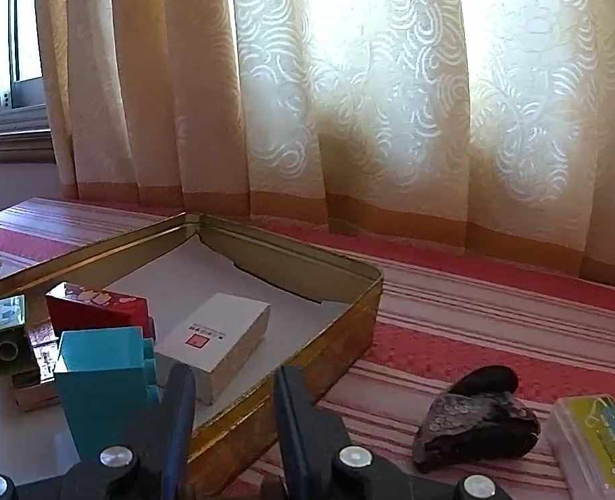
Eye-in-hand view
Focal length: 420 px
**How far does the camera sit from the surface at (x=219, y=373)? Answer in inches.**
8.5

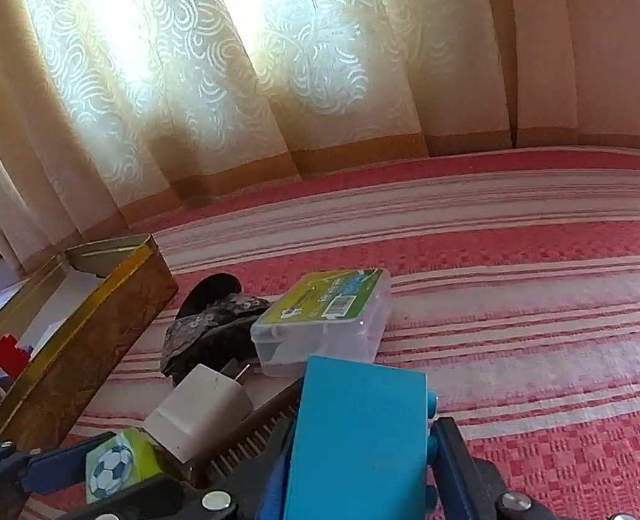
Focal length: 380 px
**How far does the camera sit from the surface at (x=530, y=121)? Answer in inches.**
14.9

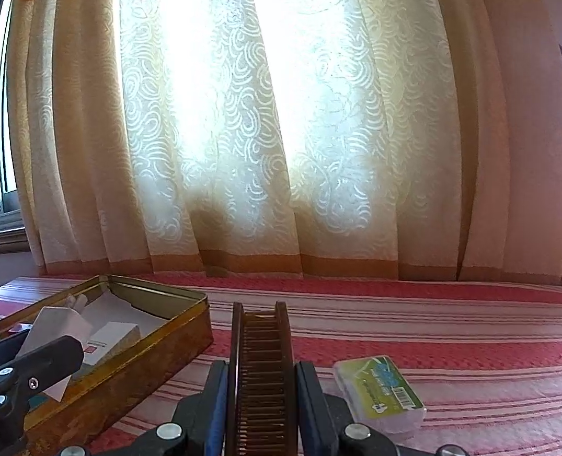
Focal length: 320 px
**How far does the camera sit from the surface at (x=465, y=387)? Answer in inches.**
8.9

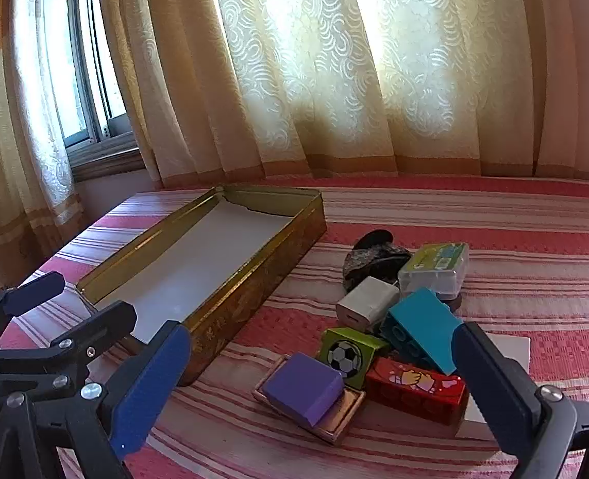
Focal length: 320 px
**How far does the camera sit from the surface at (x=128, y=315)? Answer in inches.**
5.9

